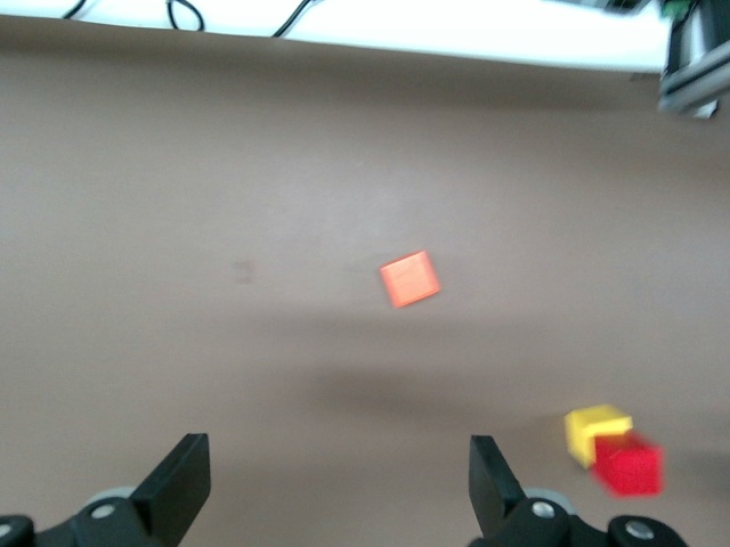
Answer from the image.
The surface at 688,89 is 5.2cm above the tabletop.
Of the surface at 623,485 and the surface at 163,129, the surface at 163,129 is lower.
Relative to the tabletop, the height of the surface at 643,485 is 9.4cm.
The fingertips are 38.6cm off the tabletop.
